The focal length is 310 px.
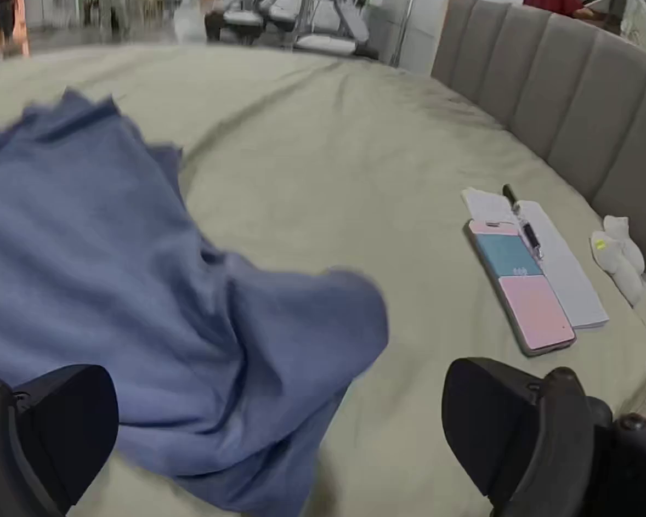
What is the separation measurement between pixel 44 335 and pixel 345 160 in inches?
14.58

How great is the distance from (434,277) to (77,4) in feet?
26.45

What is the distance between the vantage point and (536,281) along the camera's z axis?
294mm

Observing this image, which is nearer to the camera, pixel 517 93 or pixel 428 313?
pixel 428 313

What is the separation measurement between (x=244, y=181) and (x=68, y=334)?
0.22m

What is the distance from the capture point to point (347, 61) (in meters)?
0.93

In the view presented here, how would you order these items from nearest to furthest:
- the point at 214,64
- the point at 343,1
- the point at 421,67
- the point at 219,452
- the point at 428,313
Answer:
the point at 219,452 → the point at 428,313 → the point at 214,64 → the point at 343,1 → the point at 421,67

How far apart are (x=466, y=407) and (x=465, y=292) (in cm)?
18.7

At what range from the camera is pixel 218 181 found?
0.976 feet

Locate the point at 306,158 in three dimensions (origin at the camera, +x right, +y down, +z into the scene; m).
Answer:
(-0.018, -0.123, 0.369)

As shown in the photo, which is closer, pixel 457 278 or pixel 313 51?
pixel 457 278

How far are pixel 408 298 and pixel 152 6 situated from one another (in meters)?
7.82

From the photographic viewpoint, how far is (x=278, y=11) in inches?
153.42

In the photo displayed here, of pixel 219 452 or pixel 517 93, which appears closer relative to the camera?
pixel 219 452

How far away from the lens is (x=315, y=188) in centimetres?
32.8

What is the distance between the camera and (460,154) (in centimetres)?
50.5

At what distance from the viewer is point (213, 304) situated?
0.594 feet

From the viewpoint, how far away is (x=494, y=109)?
29.69 inches

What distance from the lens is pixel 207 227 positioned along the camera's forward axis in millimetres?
252

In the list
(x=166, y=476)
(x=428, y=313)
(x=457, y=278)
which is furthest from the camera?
(x=457, y=278)

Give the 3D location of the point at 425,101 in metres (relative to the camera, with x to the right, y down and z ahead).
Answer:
(0.278, -0.392, 0.716)

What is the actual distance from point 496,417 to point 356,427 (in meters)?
0.10

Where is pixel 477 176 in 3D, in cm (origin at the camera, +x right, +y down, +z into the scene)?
(25.2, -12.2, 45.4)
